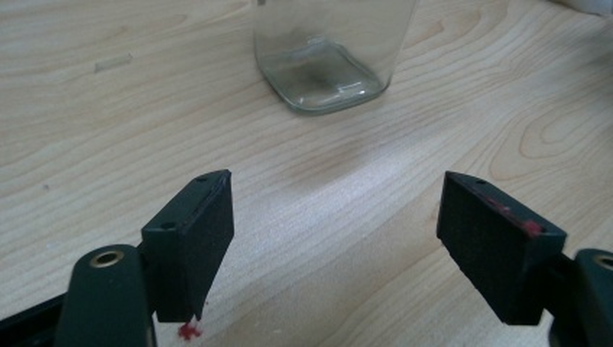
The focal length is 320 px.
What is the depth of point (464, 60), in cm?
23.1
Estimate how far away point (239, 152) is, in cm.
15.9
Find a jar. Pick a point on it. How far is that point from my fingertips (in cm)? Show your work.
Where the fingertips would meet: at (333, 194), depth ≈ 11.4 cm
Jar: at (328, 41), depth ≈ 22.9 cm
Ahead = object depth - fingertip depth = 22.9 - 11.4 = 11.5 cm
Right of the fingertips ≈ 0.7 cm
Down from the fingertips ≈ -10.5 cm
Straight-line distance = √(ahead² + right² + down²) = √(11.5² + 0.7² + (-10.5)²) = 15.6 cm
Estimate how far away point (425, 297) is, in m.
0.12
